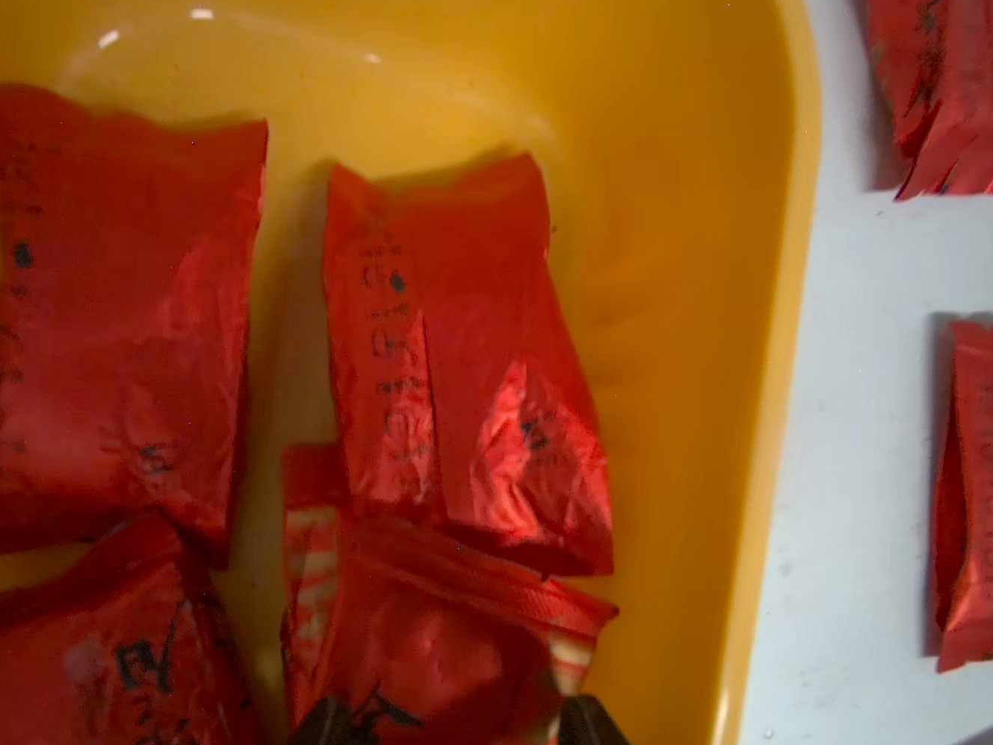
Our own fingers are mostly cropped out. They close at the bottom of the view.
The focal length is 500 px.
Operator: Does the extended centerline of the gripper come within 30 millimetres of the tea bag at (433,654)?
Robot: yes
